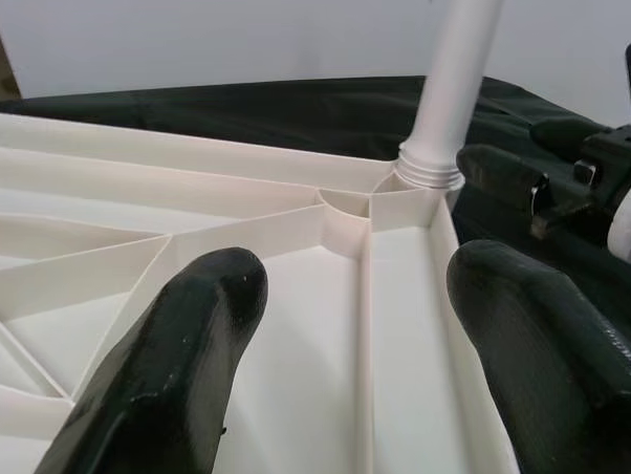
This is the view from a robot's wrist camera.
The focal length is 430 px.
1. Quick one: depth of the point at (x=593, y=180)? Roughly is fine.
214 mm.
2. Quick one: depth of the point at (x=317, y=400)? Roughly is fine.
173 mm.
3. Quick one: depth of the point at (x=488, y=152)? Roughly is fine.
248 mm.
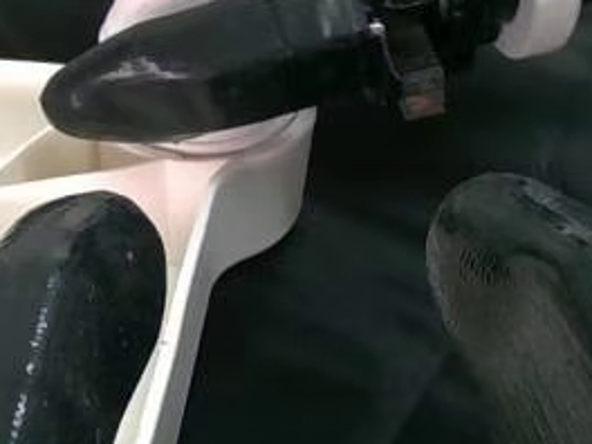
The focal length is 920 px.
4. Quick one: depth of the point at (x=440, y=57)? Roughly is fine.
201 mm.
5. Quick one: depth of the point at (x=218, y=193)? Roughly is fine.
204 mm.
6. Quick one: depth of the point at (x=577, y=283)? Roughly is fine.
74 mm.
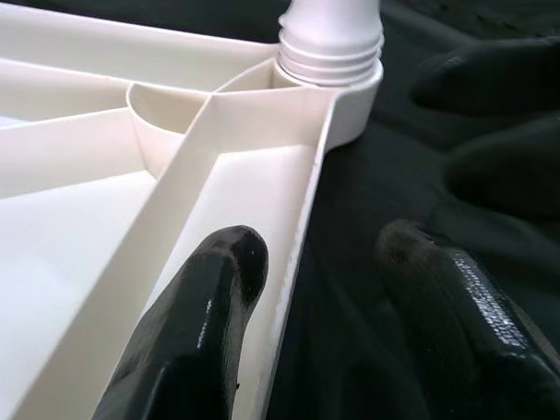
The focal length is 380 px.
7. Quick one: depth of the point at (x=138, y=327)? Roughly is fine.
66 mm.
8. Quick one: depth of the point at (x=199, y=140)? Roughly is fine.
176 mm.
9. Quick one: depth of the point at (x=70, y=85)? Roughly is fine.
193 mm.
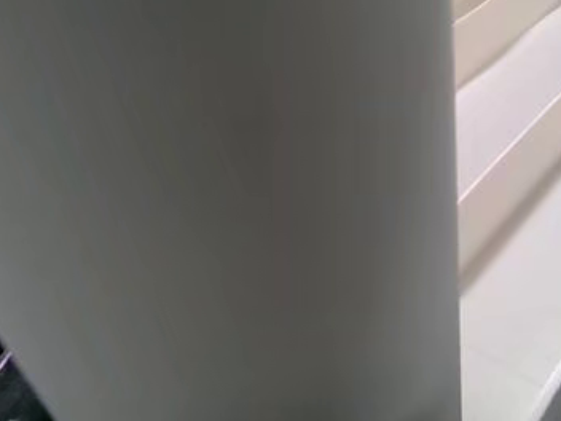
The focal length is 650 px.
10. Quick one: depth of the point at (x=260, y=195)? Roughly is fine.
60 mm.
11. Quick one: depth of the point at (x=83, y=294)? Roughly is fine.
64 mm.
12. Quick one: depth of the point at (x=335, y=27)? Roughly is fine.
58 mm.
